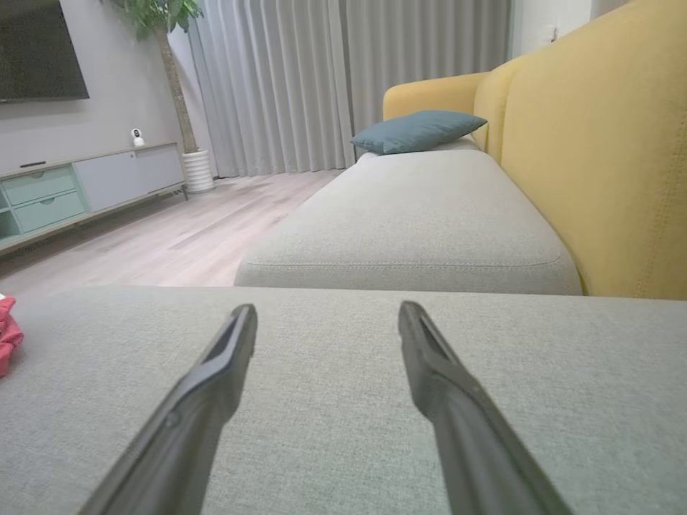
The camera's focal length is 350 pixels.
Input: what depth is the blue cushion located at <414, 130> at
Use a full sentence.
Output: Looking through the camera, the blue cushion located at <414, 130> is about 1.576m away.
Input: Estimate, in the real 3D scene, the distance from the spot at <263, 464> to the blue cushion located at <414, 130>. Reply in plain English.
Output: Straight-line distance, the spot at <263, 464> to the blue cushion located at <414, 130>: 1.580m.
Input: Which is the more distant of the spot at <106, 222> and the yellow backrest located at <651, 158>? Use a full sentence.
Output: Given the spot at <106, 222> and the yellow backrest located at <651, 158>, the farther one from the lens is the spot at <106, 222>.
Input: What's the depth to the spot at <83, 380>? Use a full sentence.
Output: The camera sees the spot at <83, 380> at a depth of 0.265m.
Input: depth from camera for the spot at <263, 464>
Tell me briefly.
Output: The spot at <263, 464> sits 0.179m from the camera.
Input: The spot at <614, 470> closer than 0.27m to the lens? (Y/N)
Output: Y
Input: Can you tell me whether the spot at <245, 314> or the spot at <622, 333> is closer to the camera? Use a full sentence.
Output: In the depth comparison of the spot at <245, 314> and the spot at <622, 333>, the closer one is the spot at <245, 314>.
